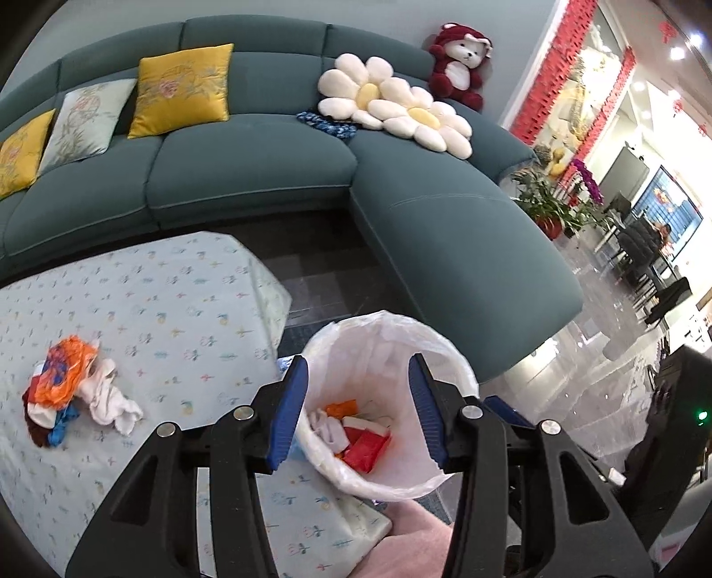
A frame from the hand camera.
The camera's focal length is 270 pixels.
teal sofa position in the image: (267, 178)
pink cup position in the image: No pink cup in view.
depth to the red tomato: Can't see any red tomato.
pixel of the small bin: (438, 356)
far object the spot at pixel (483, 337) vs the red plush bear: The red plush bear.
